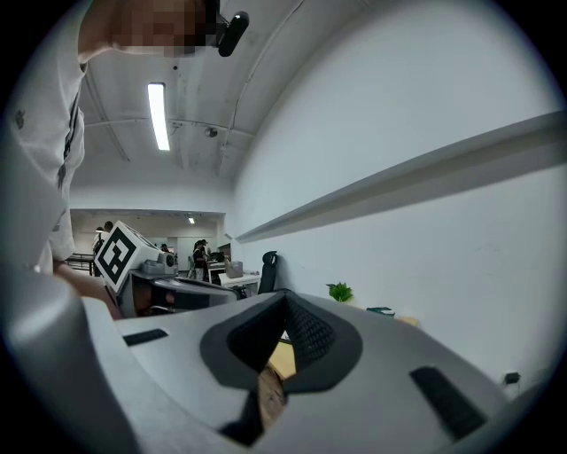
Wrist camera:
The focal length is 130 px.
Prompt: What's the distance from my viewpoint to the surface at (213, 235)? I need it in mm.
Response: approx. 5092 mm

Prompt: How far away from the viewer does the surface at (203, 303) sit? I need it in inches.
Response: approx. 4.9 in

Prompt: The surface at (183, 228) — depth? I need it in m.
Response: approx. 4.511 m

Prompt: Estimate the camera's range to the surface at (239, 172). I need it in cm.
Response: approx. 304.2 cm

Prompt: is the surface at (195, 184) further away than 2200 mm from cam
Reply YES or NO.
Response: YES

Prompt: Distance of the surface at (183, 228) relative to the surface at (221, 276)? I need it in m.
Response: approx. 3.772 m

